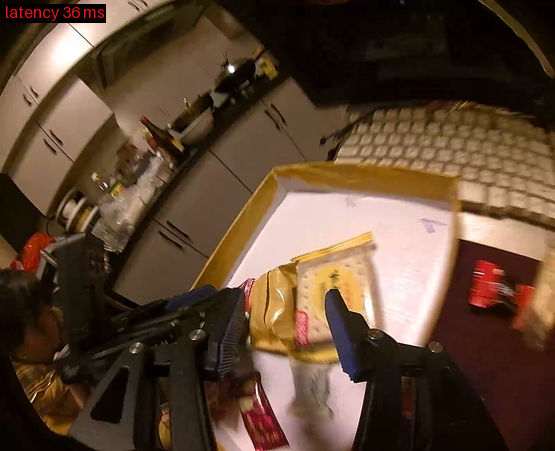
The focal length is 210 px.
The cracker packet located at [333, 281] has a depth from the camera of 16.8cm.
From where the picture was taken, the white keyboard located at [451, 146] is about 15.3cm away.
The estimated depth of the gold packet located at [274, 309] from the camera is 17.1cm.
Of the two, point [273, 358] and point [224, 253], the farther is point [224, 253].
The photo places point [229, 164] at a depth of 91.8cm.
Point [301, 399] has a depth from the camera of 14.1cm.
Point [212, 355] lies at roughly 6.6cm from the camera.
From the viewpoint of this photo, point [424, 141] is 17.6cm away.
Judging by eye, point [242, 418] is 14.7cm from the camera.
